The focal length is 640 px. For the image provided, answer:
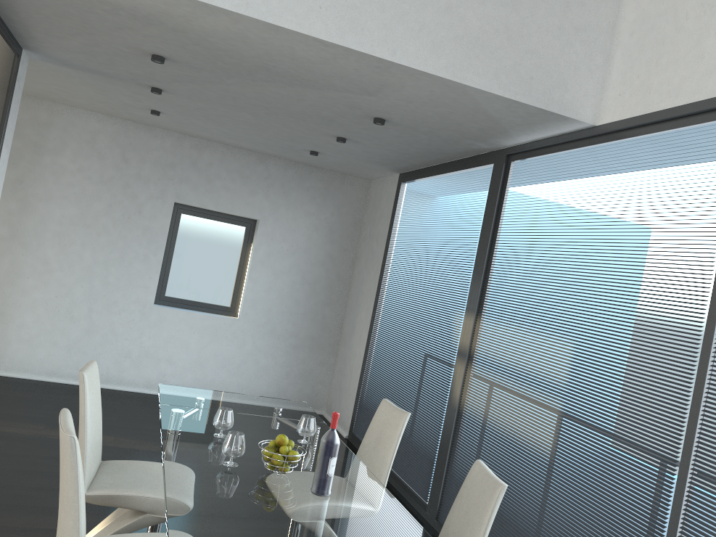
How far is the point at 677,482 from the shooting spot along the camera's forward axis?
8.71ft

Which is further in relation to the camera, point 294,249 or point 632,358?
point 294,249

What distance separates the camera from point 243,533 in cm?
207

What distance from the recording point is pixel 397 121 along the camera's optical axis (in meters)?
4.39

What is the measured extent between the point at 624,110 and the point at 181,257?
4885mm

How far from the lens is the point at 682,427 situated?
2.71m

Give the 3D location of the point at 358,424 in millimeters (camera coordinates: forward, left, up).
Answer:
(6203, -7, -1505)

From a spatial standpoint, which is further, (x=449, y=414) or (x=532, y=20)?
(x=449, y=414)

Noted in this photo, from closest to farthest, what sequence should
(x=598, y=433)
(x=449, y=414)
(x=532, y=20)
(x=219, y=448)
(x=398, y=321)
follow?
(x=219, y=448) < (x=598, y=433) < (x=532, y=20) < (x=449, y=414) < (x=398, y=321)

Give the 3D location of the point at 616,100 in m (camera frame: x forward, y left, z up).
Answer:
(3.48, -1.40, 0.91)

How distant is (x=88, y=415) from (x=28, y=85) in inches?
158

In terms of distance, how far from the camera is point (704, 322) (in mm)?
2680

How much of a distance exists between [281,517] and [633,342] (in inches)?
72.0

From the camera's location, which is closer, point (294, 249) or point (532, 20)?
point (532, 20)

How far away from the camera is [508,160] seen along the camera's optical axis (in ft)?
14.8

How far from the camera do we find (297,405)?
4.07 m

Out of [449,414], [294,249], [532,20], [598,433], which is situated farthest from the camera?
[294,249]

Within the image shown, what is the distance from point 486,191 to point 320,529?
121 inches

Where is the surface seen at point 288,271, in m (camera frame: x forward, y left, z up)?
(7.07, 0.76, -0.04)

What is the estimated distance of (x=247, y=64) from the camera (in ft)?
12.4

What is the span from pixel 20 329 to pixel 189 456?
443cm

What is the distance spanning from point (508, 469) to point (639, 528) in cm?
104

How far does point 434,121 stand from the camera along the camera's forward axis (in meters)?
4.20
